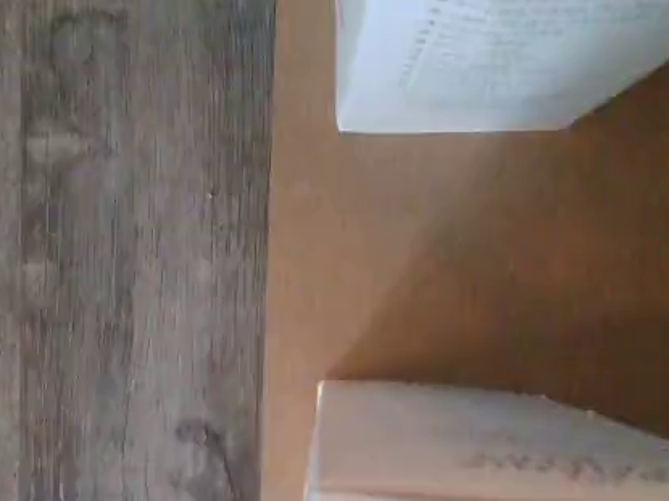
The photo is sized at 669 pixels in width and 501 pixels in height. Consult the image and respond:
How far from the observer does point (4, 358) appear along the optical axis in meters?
0.350

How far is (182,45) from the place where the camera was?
359mm

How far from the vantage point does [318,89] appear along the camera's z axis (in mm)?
287

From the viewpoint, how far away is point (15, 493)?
0.348 m

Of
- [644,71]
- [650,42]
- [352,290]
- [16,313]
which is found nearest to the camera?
[650,42]

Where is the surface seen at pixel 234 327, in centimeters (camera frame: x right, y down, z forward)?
(-3.7, 2.8, 35.5)

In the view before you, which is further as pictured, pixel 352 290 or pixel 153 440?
pixel 153 440

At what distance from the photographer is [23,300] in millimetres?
351

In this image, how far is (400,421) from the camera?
168 millimetres

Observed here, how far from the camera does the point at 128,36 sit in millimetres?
358

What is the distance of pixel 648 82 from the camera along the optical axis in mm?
289

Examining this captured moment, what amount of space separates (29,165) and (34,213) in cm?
1.8

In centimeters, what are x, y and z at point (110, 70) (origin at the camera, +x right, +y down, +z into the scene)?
(-8.2, -6.6, 35.7)

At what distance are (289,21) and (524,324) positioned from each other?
11.2 cm

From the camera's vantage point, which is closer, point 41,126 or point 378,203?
point 378,203

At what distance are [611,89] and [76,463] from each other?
22.9 cm

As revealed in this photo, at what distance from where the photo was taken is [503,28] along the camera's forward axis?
0.553 feet

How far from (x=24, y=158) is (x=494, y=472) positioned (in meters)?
0.280

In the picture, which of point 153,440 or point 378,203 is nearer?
point 378,203

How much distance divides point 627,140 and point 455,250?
58 millimetres

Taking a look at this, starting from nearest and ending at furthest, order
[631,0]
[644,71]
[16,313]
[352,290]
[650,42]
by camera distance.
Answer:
[631,0] < [650,42] < [644,71] < [352,290] < [16,313]

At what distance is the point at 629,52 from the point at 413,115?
0.257ft

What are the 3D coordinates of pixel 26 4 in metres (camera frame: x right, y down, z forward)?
(-0.112, -0.089, 0.356)
